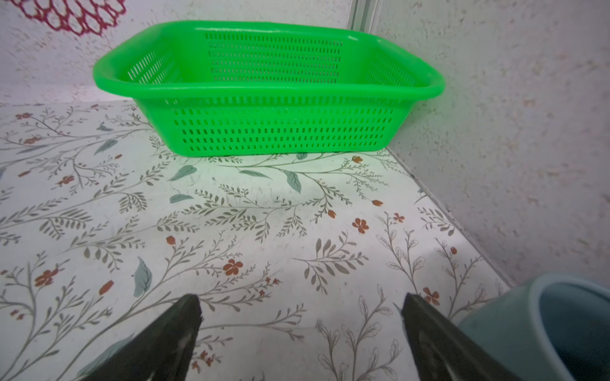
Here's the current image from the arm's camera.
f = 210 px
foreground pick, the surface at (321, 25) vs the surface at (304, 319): The surface at (304, 319)
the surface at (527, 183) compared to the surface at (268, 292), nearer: The surface at (268, 292)
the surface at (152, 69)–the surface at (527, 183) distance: 17.8 inches
